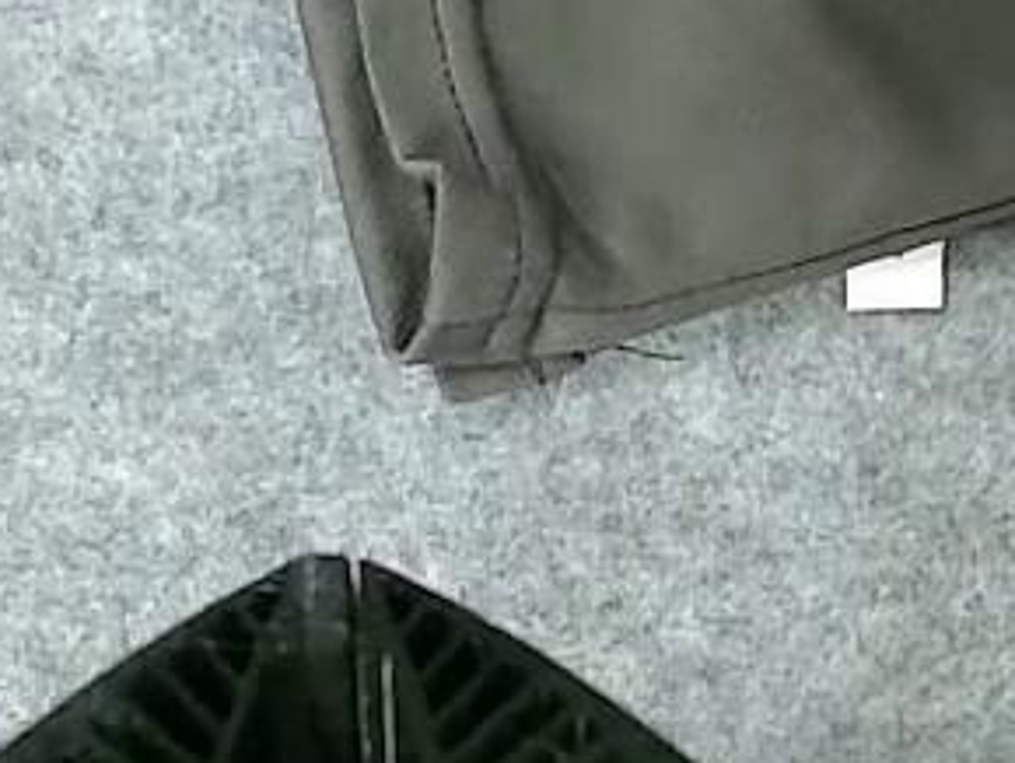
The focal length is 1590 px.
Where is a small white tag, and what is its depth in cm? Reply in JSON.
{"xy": [897, 278], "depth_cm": 22.4}
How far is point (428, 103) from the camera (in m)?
0.22
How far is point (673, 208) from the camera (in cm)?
22.3
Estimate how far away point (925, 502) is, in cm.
22.8
